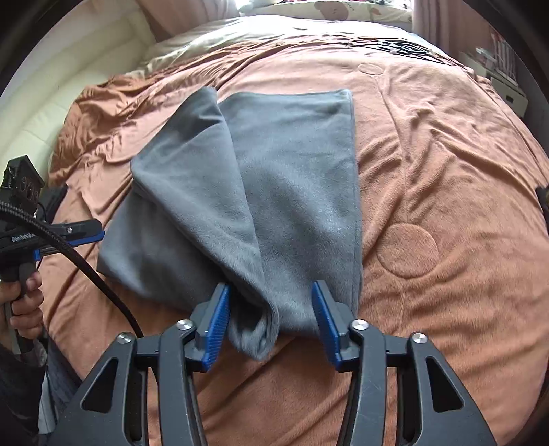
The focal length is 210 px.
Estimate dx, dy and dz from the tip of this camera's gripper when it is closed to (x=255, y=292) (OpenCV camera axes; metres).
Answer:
(-0.013, 0.004, 0.009)

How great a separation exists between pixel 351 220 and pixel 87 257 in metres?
0.380

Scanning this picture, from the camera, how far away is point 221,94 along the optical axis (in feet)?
1.250

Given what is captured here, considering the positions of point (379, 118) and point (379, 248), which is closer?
point (379, 248)

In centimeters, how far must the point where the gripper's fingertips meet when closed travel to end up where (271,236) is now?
6.5

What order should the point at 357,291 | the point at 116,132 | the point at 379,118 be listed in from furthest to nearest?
the point at 116,132 → the point at 379,118 → the point at 357,291

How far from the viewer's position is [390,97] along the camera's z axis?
26.3cm

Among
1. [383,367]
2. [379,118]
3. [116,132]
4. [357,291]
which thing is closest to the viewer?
[383,367]

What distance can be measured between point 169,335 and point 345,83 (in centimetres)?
41.5

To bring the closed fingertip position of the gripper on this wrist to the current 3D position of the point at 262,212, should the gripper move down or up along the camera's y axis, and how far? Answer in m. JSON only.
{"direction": "up", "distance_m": 0.053}

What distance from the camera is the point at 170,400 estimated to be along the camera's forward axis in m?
0.043

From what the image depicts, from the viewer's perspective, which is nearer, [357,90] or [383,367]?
[383,367]

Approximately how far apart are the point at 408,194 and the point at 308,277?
129 mm

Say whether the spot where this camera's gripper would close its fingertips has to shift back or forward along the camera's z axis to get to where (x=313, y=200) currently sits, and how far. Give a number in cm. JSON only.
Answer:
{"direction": "forward", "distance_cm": 5.9}

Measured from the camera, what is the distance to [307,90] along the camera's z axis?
0.319 meters

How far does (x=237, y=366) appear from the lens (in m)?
0.154

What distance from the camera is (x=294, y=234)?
180 millimetres

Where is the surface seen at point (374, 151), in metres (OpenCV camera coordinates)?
(0.112, -0.087, 0.212)

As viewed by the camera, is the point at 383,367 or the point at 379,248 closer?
the point at 383,367

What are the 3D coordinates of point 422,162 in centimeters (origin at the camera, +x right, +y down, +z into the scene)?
(16.7, -7.6, 19.4)

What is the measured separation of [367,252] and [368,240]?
0.033ft

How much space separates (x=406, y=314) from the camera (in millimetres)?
145

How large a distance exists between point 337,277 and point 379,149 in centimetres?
15.6

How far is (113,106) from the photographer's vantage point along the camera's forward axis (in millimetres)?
469

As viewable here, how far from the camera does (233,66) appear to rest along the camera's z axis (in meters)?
0.429

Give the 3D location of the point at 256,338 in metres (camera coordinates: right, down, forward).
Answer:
(-0.011, 0.073, 0.133)

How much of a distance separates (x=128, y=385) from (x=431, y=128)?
0.365 metres
